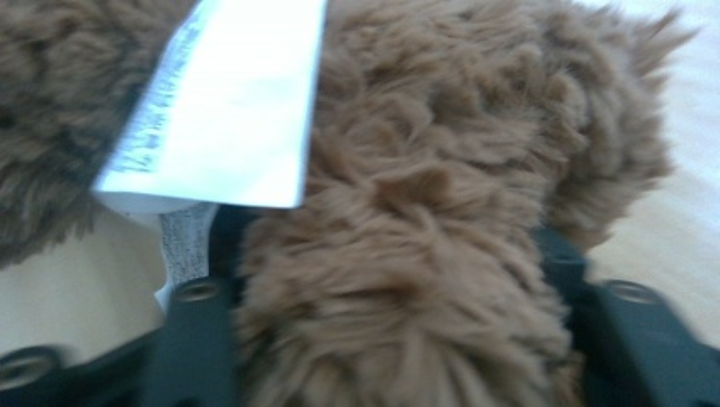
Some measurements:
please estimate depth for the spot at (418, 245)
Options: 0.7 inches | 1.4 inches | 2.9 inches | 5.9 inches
2.9 inches
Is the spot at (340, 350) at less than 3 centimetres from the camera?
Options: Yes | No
No
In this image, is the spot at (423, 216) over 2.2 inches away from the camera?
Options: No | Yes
Yes
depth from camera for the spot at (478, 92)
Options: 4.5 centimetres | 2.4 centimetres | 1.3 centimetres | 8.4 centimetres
8.4 centimetres
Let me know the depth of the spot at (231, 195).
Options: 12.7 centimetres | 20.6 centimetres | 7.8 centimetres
7.8 centimetres
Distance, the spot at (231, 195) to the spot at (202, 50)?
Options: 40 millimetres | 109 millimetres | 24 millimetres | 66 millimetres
40 millimetres
